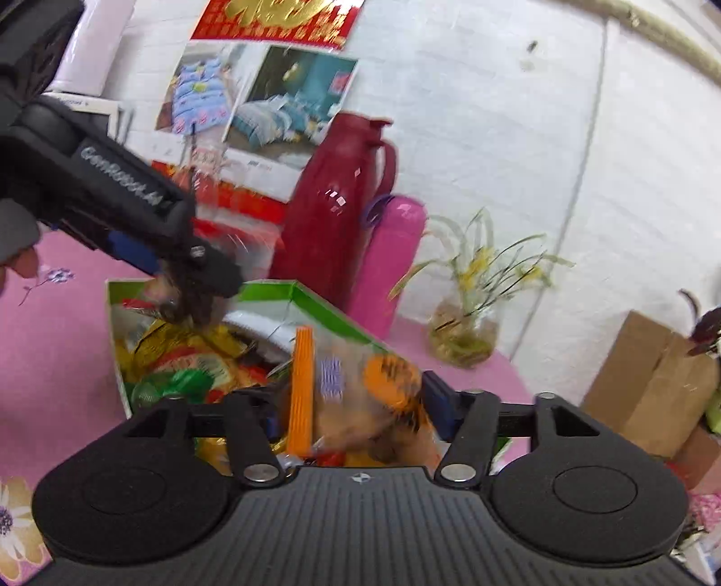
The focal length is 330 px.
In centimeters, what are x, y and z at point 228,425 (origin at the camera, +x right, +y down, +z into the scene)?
(-3.3, 3.2, 7.2)

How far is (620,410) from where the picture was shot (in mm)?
447

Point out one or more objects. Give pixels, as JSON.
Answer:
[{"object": "orange snack bag", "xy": [388, 383]}]

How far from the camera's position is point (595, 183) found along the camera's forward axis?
1.548 feet

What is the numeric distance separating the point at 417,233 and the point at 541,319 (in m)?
0.321

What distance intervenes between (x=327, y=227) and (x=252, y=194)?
0.202 m

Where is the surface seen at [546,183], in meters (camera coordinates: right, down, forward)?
(0.317, -0.188, 0.498)

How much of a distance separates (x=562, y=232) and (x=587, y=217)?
61 mm

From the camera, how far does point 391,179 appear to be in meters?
0.424

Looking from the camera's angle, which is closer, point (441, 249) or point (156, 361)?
point (156, 361)

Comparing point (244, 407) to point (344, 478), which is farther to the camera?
point (244, 407)

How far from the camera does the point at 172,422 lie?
6.9cm

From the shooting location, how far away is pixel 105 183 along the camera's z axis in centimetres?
7.9

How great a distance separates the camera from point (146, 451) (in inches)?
2.13

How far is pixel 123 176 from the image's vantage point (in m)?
0.084

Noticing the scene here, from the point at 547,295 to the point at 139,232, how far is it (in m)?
0.603

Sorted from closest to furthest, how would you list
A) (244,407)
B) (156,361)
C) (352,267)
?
(244,407) → (156,361) → (352,267)

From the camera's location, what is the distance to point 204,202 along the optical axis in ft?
1.583
